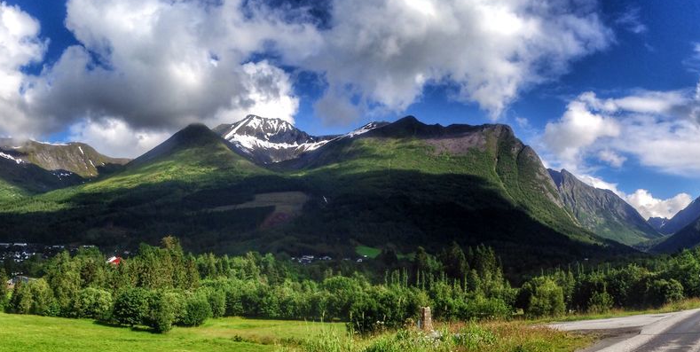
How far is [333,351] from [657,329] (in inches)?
736

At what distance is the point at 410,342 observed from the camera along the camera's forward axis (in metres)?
13.6

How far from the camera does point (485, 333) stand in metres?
16.5

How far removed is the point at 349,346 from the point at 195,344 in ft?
214

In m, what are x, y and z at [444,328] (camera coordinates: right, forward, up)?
(3.19, 16.38, -5.10)

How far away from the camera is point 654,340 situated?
18.3 m

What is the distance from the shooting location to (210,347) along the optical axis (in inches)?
2693

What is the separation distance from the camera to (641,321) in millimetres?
29764

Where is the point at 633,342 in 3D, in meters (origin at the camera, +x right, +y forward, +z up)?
(10.63, 18.08, -6.24)

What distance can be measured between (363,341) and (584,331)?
1458cm

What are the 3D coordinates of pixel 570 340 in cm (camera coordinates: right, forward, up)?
(845, 1851, -626)

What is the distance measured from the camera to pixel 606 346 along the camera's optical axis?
1745 centimetres

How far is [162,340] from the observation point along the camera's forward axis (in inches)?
2989

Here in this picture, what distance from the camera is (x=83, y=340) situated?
226ft
